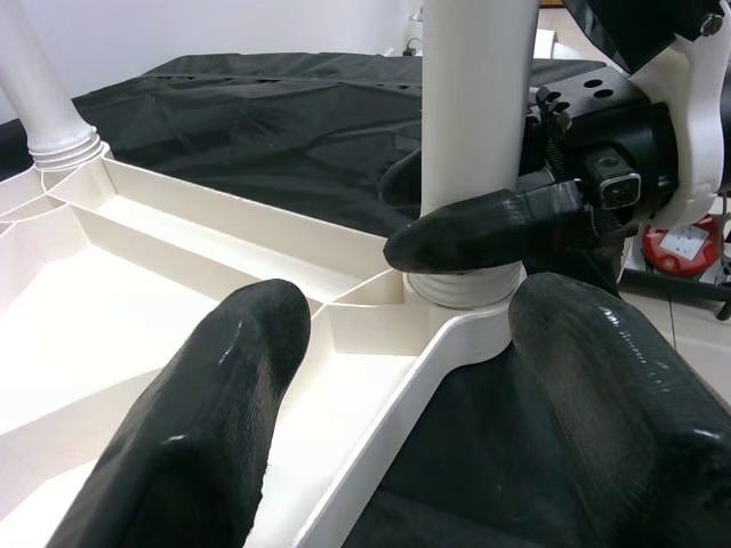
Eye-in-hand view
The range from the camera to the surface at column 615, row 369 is 2.6 inches.
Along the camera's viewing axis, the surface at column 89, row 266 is 11.0 inches out.
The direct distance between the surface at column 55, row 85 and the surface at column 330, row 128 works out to 7.8 inches.
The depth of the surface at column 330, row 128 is 14.5 inches.
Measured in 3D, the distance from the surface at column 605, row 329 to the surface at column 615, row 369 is 0.3 inches.
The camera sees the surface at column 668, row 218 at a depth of 6.7 inches.
